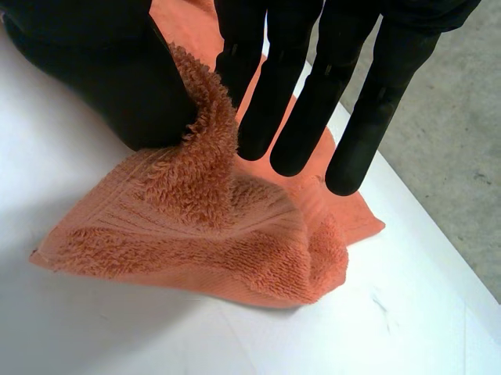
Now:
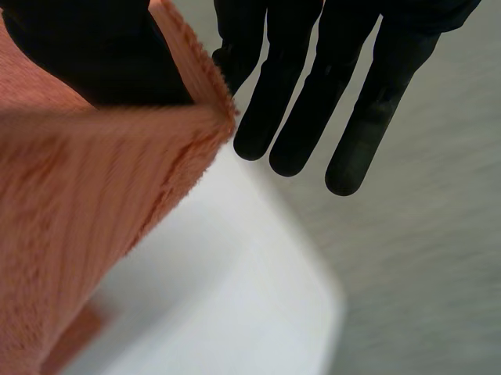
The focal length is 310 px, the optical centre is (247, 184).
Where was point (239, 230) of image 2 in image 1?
[406, 227]
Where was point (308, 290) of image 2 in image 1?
[479, 300]
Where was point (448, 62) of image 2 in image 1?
out of view
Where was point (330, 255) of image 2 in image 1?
[492, 262]
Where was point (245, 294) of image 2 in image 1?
[436, 296]
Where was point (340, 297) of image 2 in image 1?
out of view
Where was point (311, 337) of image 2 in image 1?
out of view
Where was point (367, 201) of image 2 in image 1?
out of view
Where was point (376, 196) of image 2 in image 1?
out of view
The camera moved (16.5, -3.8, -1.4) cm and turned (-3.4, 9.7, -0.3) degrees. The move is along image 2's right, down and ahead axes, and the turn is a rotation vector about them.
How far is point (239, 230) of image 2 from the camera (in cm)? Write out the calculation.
In image 1: (406, 227)
Lens distortion: small
With the camera's turn undone = (406, 227) rotated by (3.4, -9.7, 0.3) degrees = (344, 207)
Disparity in x = 344 - 239 = 105 px
Pixels from centre = 344 - 247 = 97 px
Depth = (focal length · move right - pixels from centre · move ahead) / disparity = (310 · 16.5 - 97 · (-1.4)) / 105 = (5115 - (-135.8)) / 105 = 5250.8 / 105 = 50.0 cm
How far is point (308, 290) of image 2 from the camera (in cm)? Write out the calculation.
In image 1: (479, 300)
Lens distortion: small
With the camera's turn undone = (479, 300) rotated by (3.4, -9.7, 0.3) degrees = (402, 270)
Disparity in x = 402 - 308 = 94 px
Pixels from centre = 402 - 247 = 155 px
Depth = (focal length · move right - pixels from centre · move ahead) / disparity = (310 · 16.5 - 155 · (-1.4)) / 94 = (5115 - (-217)) / 94 = 5332 / 94 = 56.7 cm
